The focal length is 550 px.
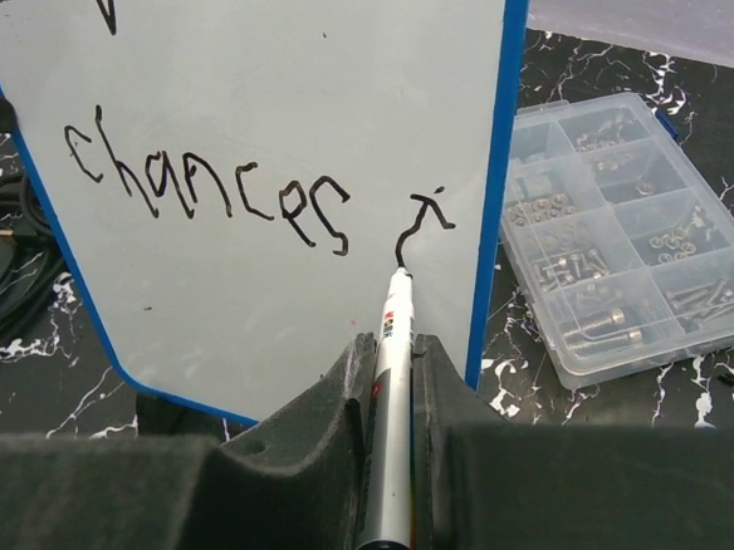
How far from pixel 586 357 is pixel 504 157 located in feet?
0.54

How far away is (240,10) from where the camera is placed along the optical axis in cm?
17.1

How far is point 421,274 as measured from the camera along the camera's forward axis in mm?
201

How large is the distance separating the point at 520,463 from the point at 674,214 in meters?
0.35

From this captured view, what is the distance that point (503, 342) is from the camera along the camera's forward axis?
0.34 metres

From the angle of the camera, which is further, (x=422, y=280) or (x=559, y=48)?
(x=559, y=48)

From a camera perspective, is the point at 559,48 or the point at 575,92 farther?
the point at 559,48

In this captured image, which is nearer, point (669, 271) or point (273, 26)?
point (273, 26)

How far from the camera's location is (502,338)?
33.8 centimetres

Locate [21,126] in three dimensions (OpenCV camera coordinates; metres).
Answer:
(-0.141, -0.061, 0.240)

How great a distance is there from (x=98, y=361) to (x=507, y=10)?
342mm

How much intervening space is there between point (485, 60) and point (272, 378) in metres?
0.18

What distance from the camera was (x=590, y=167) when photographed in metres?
0.36

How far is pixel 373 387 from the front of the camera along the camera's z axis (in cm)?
10.9

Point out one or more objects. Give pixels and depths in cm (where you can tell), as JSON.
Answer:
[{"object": "fresh hooked stroke", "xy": [419, 221], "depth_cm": 18.8}, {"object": "white marker", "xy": [388, 391], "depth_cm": 11.2}, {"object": "clear plastic compartment box", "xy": [632, 234]}]

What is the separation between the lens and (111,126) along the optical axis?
0.22m

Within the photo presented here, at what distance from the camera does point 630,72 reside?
0.47 metres

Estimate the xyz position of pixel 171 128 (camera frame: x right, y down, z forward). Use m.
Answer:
(-0.071, -0.054, 0.209)
